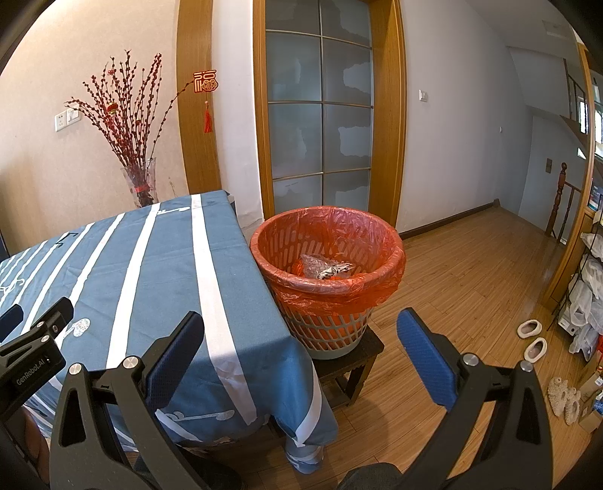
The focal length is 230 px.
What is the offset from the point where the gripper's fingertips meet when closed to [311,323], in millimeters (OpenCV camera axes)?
(18, 103, 269)

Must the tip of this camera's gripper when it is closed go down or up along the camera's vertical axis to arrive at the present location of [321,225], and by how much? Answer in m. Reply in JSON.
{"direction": "up", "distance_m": 0.085}

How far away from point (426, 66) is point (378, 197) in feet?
3.945

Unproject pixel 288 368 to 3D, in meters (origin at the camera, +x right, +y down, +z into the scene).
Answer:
(-0.014, 0.144, 0.245)

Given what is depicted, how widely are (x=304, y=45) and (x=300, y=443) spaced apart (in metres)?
1.832

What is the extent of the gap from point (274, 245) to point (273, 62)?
127.5 centimetres

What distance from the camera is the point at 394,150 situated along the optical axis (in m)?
1.468

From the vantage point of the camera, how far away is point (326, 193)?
171.6 cm

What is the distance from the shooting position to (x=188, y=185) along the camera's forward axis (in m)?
0.984

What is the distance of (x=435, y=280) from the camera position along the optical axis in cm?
142.0

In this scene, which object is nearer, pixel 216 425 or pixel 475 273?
pixel 216 425

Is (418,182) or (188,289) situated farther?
(418,182)

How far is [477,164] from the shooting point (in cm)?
202.3

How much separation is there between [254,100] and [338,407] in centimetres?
139.1

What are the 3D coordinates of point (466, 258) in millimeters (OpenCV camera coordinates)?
(1411, 109, 1626)

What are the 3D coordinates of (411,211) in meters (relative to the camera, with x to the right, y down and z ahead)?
(0.934, -0.284, 1.801)

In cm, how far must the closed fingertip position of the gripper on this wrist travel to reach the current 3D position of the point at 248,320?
14.3

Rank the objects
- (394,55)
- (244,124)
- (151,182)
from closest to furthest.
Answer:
(151,182) → (244,124) → (394,55)

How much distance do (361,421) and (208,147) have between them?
1.339 m

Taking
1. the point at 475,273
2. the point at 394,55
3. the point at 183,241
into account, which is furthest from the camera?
the point at 475,273

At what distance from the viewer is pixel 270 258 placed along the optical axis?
19.13 inches

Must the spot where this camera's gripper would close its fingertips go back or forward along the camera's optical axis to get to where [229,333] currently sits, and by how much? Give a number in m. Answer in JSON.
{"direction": "forward", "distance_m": 0.103}

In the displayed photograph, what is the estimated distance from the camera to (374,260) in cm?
50.6

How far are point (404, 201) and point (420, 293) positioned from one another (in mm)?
767

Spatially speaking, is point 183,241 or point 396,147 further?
point 396,147

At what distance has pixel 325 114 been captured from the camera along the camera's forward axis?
1.411 metres

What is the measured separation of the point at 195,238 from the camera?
1.380 ft
